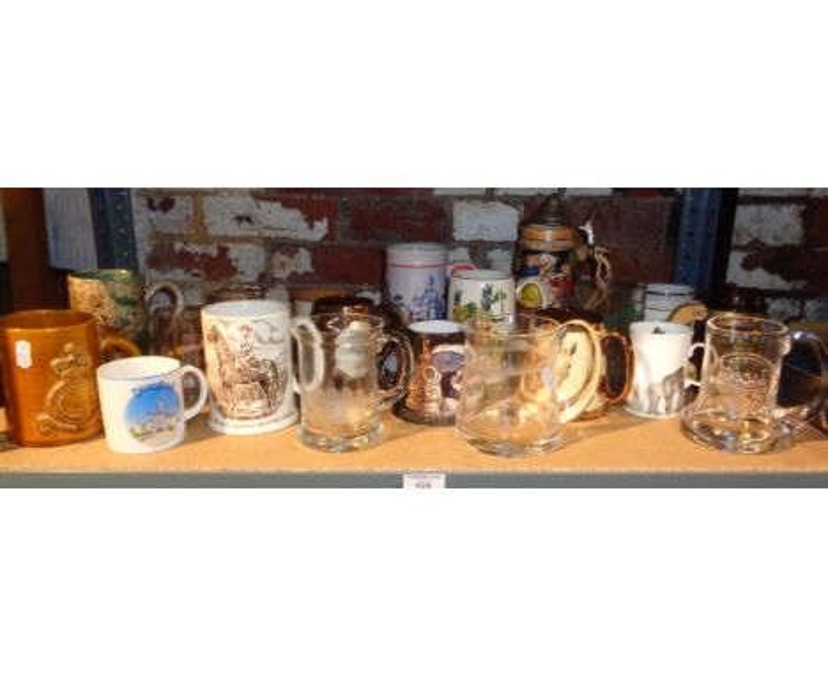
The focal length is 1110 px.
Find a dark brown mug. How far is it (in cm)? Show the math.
Pixel: (434, 374)
Edges: (425, 423), (441, 321)
Size in pixels = sqrt((441 - 425)**2 + (423 - 321)**2) = 103 px
True size ~ 10.1 cm
Depth = focal length * true size / size in pixels = 1110 * 10.1 / 103 = 108.8 cm
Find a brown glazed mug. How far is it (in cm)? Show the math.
Pixel: (607, 360)
Edges: (581, 308), (620, 402)
Size in pixels = sqrt((620 - 581)**2 + (402 - 308)**2) = 102 px
True size ~ 10.3 cm
Depth = focal length * true size / size in pixels = 1110 * 10.3 / 102 = 112.1 cm
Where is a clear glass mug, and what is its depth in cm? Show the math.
Pixel: (517, 384)
Edges: (505, 455), (529, 315)
Size in pixels = sqrt((529 - 505)**2 + (455 - 315)**2) = 142 px
True size ~ 13.4 cm
Depth = focal length * true size / size in pixels = 1110 * 13.4 / 142 = 104.7 cm
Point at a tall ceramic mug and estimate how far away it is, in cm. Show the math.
Pixel: (248, 365)
Edges: (243, 301), (253, 432)
Size in pixels = sqrt((253 - 243)**2 + (432 - 301)**2) = 131 px
True size ~ 12.3 cm
Depth = focal length * true size / size in pixels = 1110 * 12.3 / 131 = 104.2 cm
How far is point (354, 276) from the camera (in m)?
1.453
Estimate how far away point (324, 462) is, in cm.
100.1
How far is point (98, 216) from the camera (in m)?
1.421
